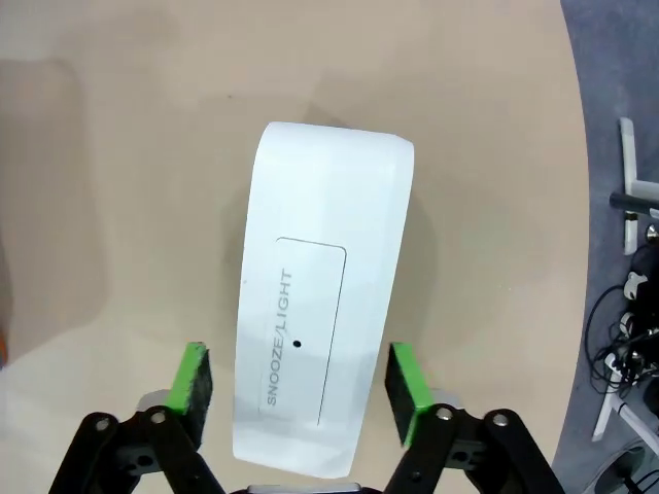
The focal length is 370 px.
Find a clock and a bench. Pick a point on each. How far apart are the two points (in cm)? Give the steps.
Clock: at (327, 226), depth ~ 10.7 cm
Bench: at (124, 206), depth ~ 17.7 cm
Difference in the image plane ~ 11.1 cm
Depth difference = 17.7 - 10.7 = 7.0 cm
Total distance = sqrt(difference in the image plane**2 + depth difference**2) = sqrt(11.1**2 + 7.0**2) = 13.1 cm
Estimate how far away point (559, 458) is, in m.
1.036
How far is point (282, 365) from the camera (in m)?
0.117
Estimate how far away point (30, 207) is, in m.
0.177
